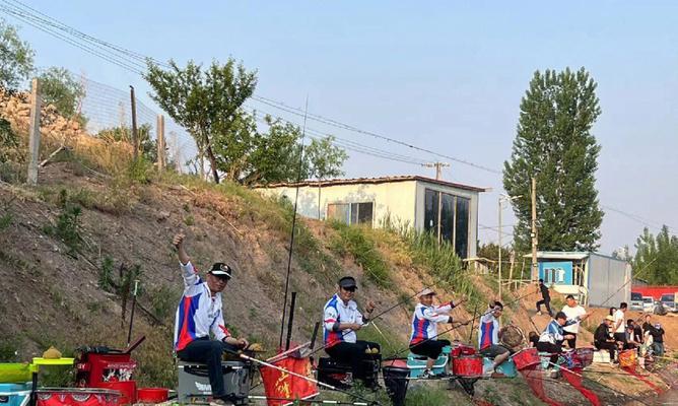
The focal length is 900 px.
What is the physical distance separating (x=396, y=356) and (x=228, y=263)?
6.05 meters

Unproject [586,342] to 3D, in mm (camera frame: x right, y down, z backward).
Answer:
(8492, 4795, -30766)

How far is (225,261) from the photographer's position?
18.6 meters

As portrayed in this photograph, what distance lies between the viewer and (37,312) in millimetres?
11711

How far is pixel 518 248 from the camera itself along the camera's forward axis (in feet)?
191

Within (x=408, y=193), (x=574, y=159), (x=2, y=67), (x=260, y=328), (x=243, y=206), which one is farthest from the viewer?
(x=574, y=159)

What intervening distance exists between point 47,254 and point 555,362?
990 cm

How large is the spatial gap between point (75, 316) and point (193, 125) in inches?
599

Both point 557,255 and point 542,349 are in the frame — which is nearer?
point 542,349

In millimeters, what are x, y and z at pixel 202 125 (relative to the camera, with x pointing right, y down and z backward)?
(-4062, -2310, -26641)

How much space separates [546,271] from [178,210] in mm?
34450

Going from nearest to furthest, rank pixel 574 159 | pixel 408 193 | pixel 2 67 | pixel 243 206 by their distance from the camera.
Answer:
pixel 2 67, pixel 243 206, pixel 408 193, pixel 574 159

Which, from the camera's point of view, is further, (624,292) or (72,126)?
(624,292)

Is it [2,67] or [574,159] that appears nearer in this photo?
[2,67]

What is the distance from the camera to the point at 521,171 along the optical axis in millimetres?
57844

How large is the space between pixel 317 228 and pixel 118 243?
9.19 m

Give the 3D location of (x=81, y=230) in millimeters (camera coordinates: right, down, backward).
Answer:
(-4257, 462, -14812)

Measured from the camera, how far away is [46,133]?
714 inches

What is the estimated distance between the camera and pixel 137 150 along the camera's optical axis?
1842 centimetres

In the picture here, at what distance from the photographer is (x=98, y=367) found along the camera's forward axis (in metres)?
8.83

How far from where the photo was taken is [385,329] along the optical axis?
20406mm

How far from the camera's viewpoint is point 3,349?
33.7 feet

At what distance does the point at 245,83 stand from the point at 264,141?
1.80 metres
